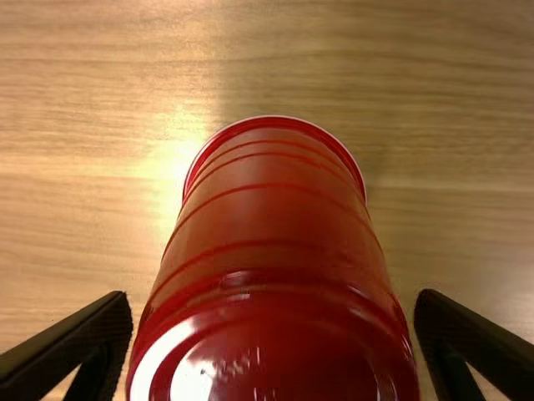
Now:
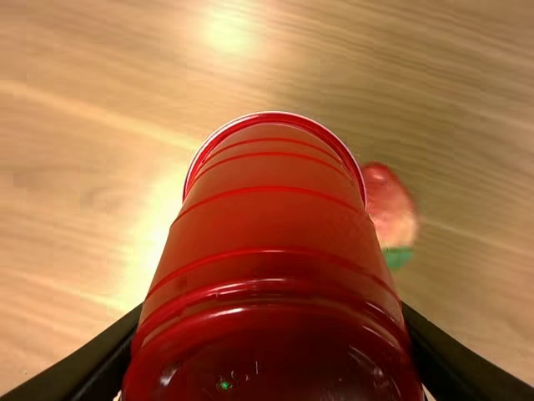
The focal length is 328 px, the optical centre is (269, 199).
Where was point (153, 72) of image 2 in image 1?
out of view
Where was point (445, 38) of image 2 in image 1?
out of view
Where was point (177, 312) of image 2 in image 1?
on the gripper
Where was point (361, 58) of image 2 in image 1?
out of view
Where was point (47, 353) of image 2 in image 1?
out of view
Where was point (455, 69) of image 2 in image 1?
out of view
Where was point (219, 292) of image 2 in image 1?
moved
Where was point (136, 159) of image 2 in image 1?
out of view
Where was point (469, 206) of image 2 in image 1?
[462, 138]
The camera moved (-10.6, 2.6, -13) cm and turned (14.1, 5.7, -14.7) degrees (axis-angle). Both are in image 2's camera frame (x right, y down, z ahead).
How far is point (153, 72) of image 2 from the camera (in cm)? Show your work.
In image 1: out of view, so can't triangulate
Estimated depth: about 27.5 cm
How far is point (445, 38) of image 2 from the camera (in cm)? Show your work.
In image 1: out of view, so can't triangulate
Estimated depth: about 27.7 cm
